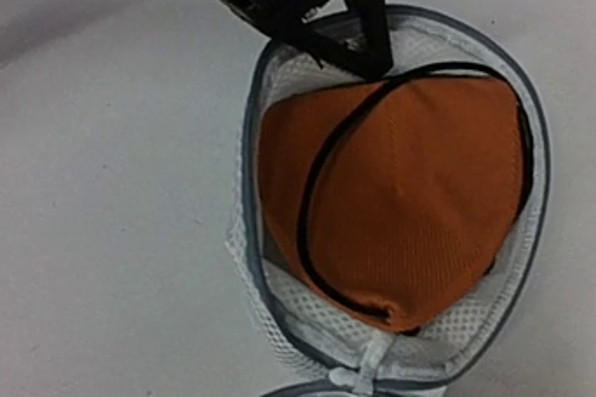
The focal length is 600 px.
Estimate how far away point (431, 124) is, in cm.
27.9
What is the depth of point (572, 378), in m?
0.334
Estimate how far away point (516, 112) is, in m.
0.272
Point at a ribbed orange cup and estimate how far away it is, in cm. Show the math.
Pixel: (396, 190)
Edges: (267, 232), (531, 176)
Size in the image = √((531 − 267)² + (232 − 176)²) = 270 px
True size ≈ 12.2 cm
Distance from the camera = focal length × true size / size in the image = 600 × 12.2 / 270 = 27.1 cm
